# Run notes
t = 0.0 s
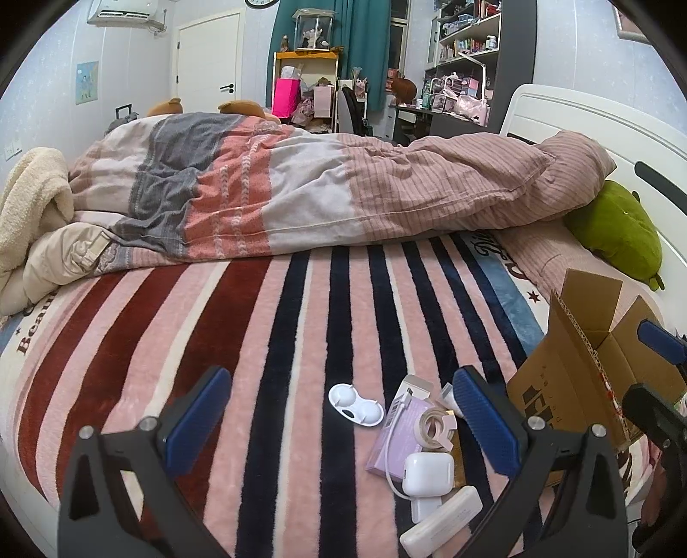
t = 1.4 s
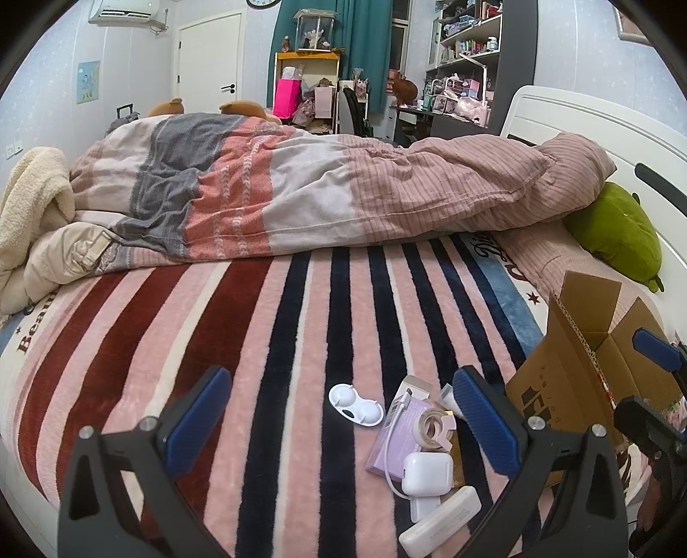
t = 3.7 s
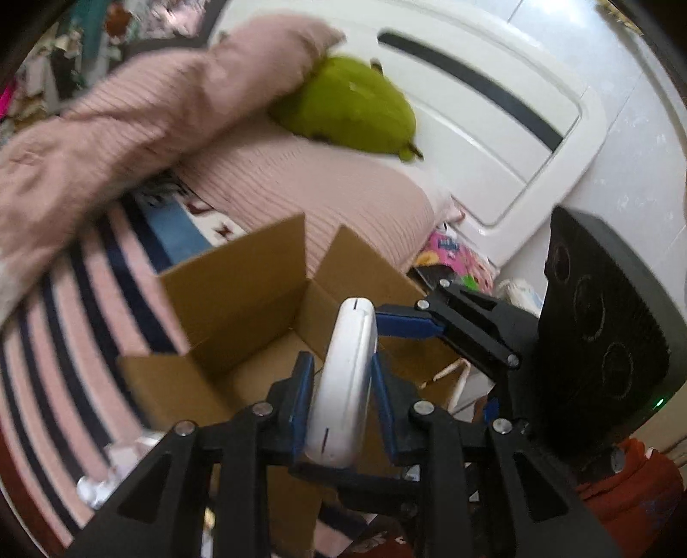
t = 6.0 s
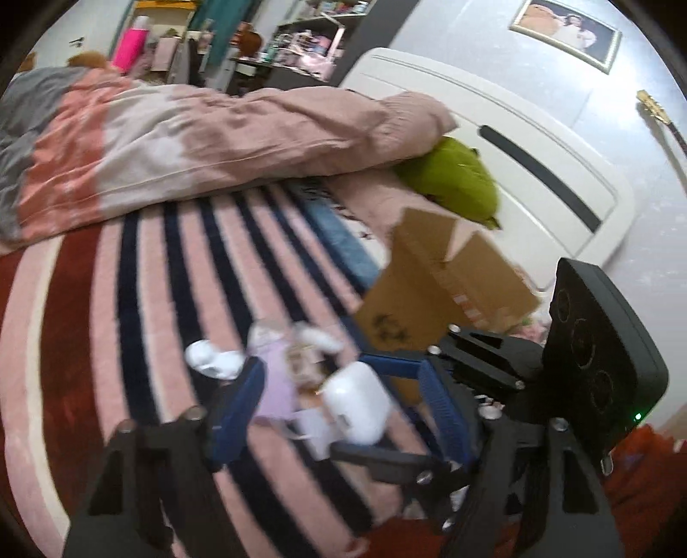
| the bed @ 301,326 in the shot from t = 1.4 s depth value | 34.2 cm |
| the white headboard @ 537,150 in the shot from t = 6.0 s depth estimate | 59.1 cm |
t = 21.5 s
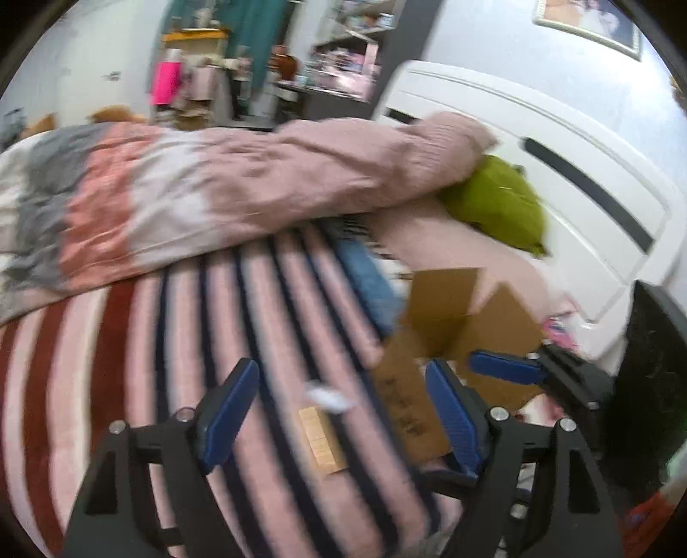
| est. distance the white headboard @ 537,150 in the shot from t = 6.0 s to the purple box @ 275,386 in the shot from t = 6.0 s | 96.1 cm |
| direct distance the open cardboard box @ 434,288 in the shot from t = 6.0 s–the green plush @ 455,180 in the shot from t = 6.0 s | 56.8 cm |
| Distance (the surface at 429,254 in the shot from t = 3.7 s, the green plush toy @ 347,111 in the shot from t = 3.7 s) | 32.7 cm |
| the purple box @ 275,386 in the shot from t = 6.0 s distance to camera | 22.9 cm |
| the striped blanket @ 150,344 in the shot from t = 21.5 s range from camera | 29.7 cm |
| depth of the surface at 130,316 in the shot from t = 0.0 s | 30.6 cm |
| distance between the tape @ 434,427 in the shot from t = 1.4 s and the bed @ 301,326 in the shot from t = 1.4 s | 20.7 cm |
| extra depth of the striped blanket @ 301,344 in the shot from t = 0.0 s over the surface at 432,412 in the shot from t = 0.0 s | 9.3 cm |
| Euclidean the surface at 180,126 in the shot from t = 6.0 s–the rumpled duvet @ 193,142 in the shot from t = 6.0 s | 4.3 cm |
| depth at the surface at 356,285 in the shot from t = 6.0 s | 43.5 cm |
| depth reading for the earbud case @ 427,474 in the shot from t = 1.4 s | 17.7 cm |
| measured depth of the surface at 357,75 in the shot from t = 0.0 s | 194.6 cm |
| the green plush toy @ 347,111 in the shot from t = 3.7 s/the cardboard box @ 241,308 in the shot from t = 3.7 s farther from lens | The green plush toy |
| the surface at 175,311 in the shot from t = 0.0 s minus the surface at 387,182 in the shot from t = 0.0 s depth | -10.7 cm |
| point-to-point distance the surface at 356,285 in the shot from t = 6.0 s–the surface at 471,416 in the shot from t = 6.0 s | 36.2 cm |
